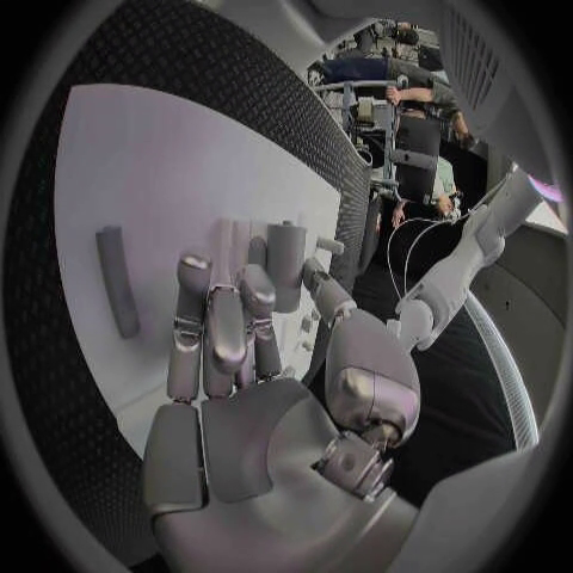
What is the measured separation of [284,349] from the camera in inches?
10.30

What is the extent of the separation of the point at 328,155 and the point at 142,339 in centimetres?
31.2

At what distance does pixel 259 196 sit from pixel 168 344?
129mm

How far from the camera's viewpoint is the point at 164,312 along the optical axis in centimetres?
9.6

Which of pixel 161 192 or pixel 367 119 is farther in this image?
pixel 367 119

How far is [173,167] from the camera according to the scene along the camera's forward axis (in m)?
0.077

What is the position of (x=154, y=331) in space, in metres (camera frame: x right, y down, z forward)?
(-0.092, 0.027, 0.091)

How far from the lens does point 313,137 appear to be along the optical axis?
18.7 centimetres

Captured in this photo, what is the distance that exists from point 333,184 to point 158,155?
0.283 meters

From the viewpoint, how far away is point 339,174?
0.936 feet

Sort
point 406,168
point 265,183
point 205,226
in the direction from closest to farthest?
point 205,226
point 265,183
point 406,168

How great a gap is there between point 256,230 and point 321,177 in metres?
0.159

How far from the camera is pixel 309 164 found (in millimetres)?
195

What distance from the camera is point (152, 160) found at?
0.214 ft

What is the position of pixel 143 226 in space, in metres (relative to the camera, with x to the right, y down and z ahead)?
(-0.084, -0.029, 0.073)

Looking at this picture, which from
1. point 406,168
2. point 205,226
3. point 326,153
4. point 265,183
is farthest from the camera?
point 406,168

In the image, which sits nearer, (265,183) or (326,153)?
(265,183)

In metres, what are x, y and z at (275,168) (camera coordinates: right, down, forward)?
(-0.007, -0.094, 0.145)

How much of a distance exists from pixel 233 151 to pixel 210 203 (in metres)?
0.039

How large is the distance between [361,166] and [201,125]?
480 mm

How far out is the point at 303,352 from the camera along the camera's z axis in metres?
0.356

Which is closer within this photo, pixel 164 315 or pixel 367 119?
pixel 164 315

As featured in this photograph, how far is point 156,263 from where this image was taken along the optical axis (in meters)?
0.085
